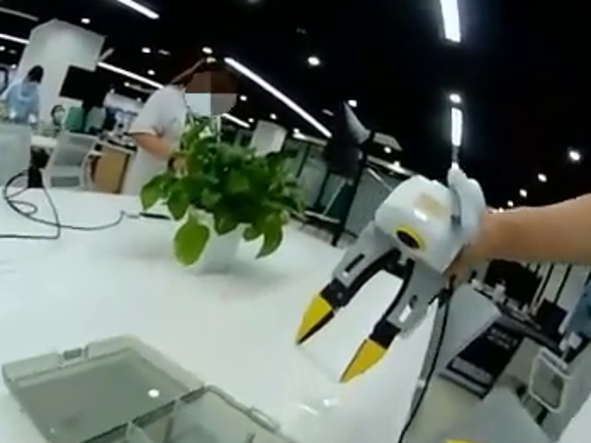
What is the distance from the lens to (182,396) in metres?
0.27

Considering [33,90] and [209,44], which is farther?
[209,44]

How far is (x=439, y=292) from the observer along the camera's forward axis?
0.30 meters

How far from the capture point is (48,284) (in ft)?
1.43

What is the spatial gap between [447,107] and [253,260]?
4.45 metres

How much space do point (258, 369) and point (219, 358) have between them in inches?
2.24

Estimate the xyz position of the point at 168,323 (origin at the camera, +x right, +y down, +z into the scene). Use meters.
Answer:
(-0.183, 0.144, 0.481)

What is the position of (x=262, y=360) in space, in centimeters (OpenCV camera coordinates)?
(-4.6, 19.7, 48.0)

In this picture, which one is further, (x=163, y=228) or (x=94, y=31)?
(x=94, y=31)

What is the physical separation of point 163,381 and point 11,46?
269.57 inches

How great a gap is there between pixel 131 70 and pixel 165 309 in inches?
238.49

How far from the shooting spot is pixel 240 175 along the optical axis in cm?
72.0

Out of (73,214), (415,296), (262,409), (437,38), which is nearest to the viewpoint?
(415,296)

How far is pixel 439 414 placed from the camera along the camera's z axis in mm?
1977

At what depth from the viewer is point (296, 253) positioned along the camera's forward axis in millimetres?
1384

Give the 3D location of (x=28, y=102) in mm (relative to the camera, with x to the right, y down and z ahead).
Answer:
(-2788, -1479, 2956)

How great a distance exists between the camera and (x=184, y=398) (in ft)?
0.89

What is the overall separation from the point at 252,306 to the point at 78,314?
1.126 ft

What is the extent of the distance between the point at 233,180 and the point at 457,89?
13.929 feet

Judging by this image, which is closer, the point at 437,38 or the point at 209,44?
the point at 437,38

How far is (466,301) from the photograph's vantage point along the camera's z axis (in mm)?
1301

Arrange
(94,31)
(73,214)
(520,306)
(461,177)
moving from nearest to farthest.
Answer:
1. (461,177)
2. (73,214)
3. (520,306)
4. (94,31)

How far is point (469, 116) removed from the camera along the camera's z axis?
439.0cm
